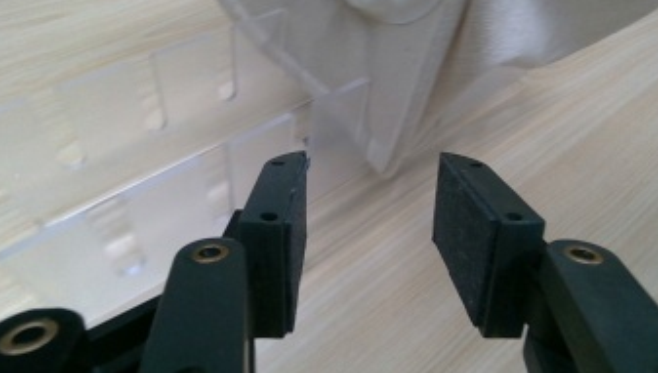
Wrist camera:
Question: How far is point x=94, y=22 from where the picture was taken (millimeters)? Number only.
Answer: 305

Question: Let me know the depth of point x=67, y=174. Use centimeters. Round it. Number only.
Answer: 19

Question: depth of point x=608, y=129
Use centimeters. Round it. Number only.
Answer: 27

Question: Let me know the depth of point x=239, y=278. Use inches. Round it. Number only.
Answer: 3

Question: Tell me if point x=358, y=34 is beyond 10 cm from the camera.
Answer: Yes.

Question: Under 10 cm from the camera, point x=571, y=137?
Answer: No.

